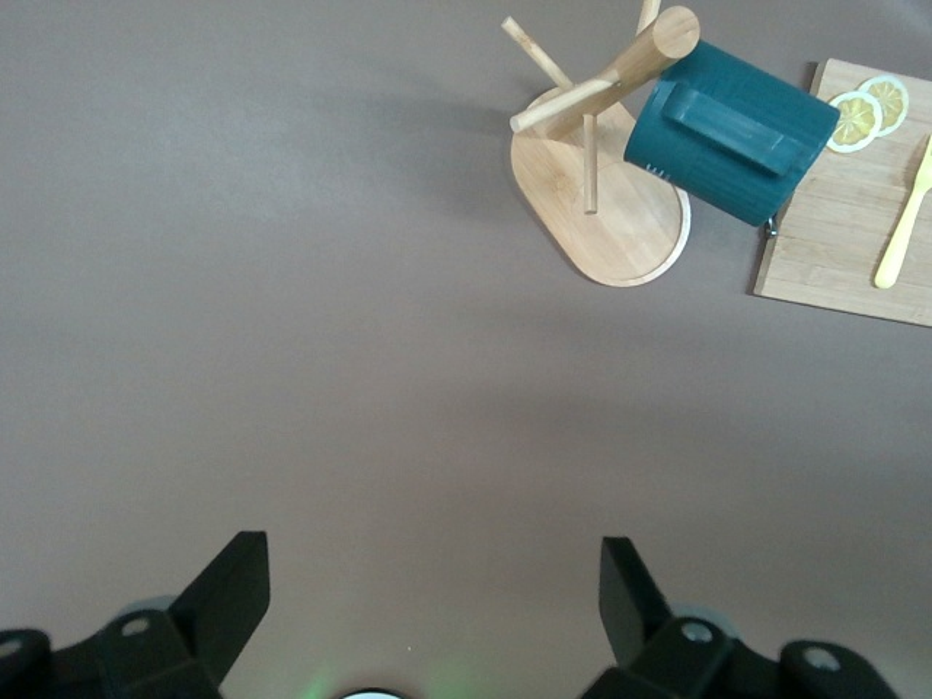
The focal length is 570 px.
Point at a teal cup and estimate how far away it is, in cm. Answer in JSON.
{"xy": [725, 131], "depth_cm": 29.8}
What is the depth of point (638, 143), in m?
0.333
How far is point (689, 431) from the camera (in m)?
0.645
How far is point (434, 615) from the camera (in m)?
0.676
